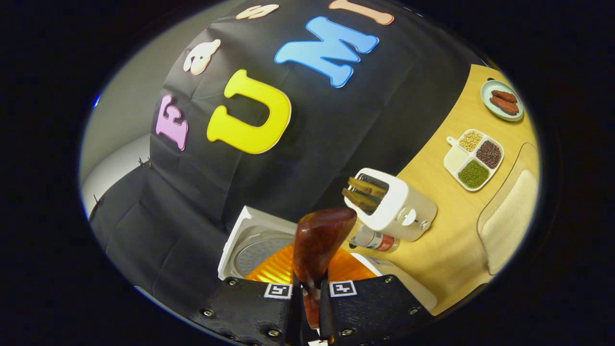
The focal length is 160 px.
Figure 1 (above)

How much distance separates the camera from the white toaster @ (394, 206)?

251 millimetres

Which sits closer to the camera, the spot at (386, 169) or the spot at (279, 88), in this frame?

The spot at (279, 88)

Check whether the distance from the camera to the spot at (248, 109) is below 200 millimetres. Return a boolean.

False

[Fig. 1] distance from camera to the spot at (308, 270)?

76 millimetres

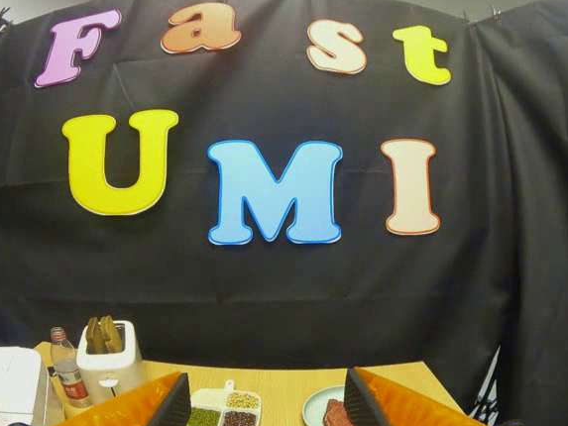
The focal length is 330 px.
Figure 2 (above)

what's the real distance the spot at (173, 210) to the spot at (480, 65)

1208 millimetres

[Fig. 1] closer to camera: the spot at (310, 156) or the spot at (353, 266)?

The spot at (353, 266)

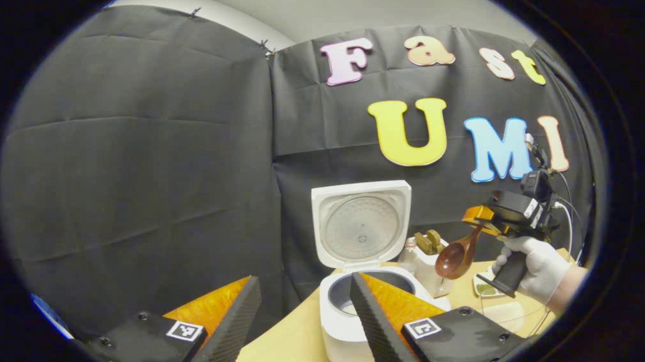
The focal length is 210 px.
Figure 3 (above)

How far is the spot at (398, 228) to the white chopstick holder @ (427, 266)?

176 millimetres

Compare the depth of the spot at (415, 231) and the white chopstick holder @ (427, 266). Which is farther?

The spot at (415, 231)

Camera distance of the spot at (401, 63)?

840 millimetres

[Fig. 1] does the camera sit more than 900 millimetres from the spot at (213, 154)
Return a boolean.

False

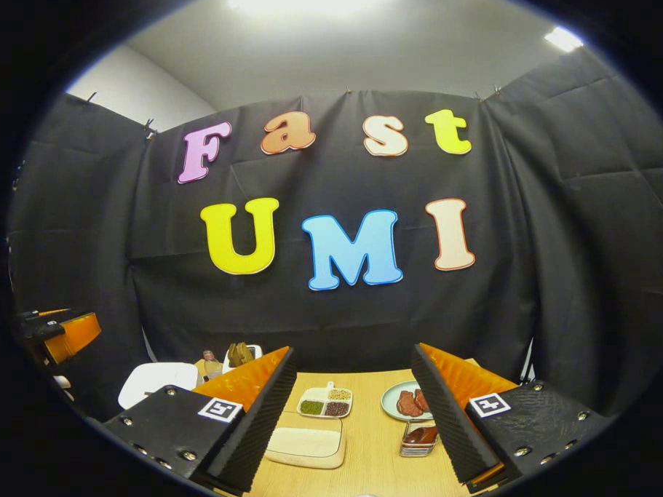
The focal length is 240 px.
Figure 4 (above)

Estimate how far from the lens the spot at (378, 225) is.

845 millimetres

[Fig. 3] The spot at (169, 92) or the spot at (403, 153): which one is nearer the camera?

The spot at (169, 92)

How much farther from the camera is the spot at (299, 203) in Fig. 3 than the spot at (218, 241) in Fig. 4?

214 millimetres

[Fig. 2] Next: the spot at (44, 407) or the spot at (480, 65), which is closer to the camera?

The spot at (44, 407)

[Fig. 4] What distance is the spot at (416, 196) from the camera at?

843 millimetres

